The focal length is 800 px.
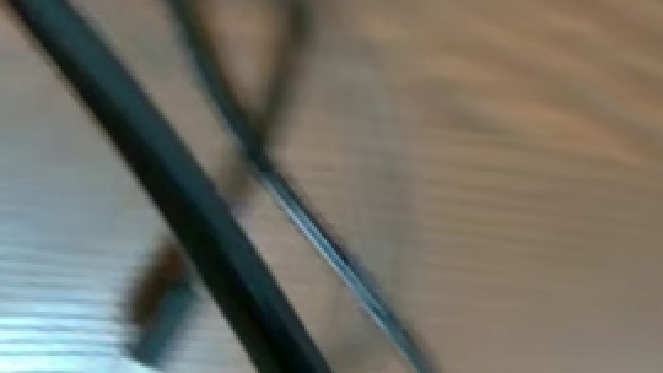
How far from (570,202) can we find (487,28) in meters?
0.065

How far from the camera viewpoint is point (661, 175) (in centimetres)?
25.2

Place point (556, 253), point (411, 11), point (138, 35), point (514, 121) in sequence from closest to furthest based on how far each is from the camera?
1. point (138, 35)
2. point (411, 11)
3. point (514, 121)
4. point (556, 253)

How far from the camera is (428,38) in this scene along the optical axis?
0.209 meters

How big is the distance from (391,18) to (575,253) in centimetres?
10.1

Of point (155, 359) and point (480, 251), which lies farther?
point (480, 251)

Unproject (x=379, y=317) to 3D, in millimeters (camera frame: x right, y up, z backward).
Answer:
(14, -37, -230)

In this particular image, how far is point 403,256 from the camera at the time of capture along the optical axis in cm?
22.7

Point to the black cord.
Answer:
[168,180]

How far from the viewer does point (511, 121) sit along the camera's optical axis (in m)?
0.226

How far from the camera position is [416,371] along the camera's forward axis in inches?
9.48

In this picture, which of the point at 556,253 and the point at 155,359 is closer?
the point at 155,359

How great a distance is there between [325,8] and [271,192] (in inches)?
1.91

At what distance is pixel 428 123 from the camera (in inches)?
8.53

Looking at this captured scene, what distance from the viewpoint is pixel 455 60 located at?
213 mm

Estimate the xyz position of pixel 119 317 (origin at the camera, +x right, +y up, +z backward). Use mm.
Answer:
(-51, -32, -204)

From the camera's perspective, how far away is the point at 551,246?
0.803ft

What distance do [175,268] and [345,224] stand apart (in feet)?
0.147
